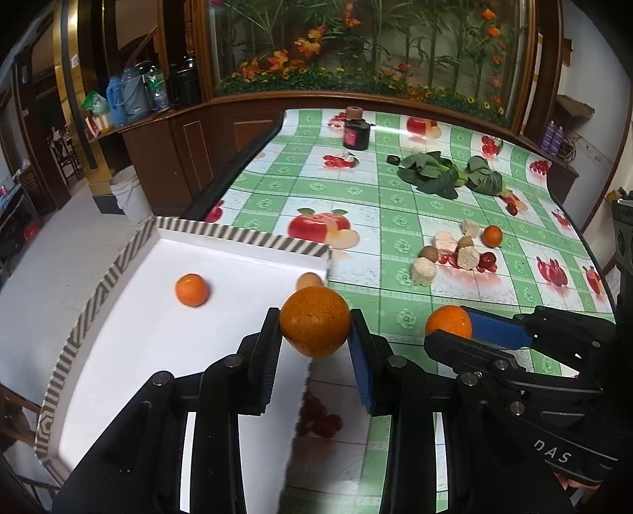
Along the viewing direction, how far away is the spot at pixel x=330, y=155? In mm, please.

About 458 millimetres.

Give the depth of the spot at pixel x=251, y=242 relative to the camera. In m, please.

About 0.253 metres.

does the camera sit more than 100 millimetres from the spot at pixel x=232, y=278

Yes.

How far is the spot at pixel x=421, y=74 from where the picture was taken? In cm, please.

About 93.0 centimetres.

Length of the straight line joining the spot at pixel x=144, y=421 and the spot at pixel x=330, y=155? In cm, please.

About 49.1 centimetres.

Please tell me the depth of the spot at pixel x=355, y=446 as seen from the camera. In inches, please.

About 5.8 inches.

